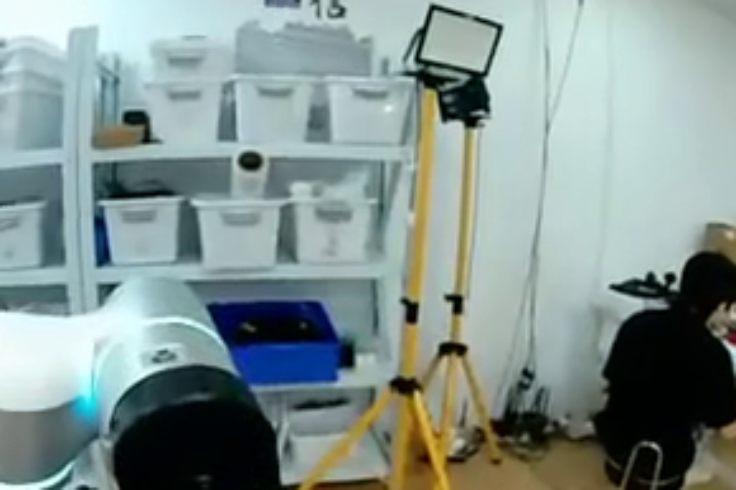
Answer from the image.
Width across the white box @ (x=237, y=227), please. I need it in feet. Just the number.
=> 0.8
What's the camera depth reading for the white box @ (x=237, y=227) in feet? Just the number.
=> 5.5
